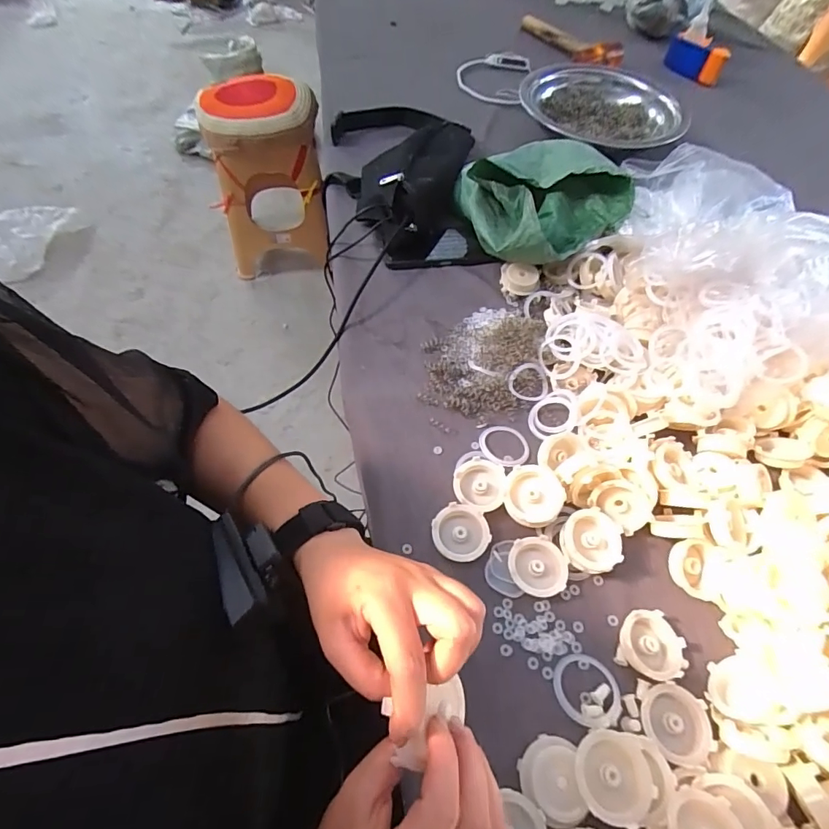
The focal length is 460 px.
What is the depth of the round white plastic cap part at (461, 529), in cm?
44.3
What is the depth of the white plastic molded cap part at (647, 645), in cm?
40.0
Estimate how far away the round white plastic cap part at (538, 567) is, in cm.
43.1
